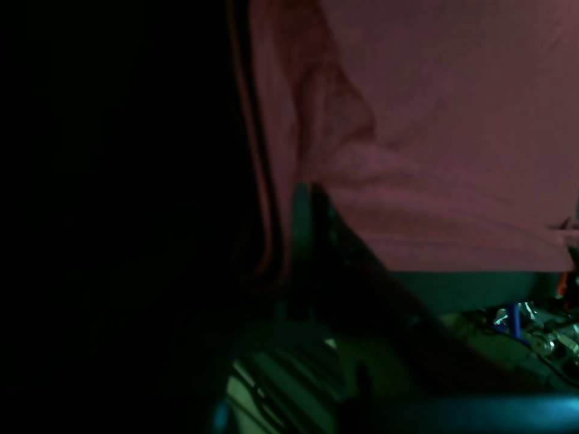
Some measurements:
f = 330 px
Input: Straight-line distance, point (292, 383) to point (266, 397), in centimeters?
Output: 3.4
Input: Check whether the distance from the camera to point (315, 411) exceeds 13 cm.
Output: Yes
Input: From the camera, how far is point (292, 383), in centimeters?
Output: 31.3
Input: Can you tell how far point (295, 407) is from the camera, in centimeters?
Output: 30.1
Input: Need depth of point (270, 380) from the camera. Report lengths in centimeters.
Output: 32.8
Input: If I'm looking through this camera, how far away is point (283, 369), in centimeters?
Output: 32.4
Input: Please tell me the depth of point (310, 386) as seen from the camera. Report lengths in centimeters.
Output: 30.2
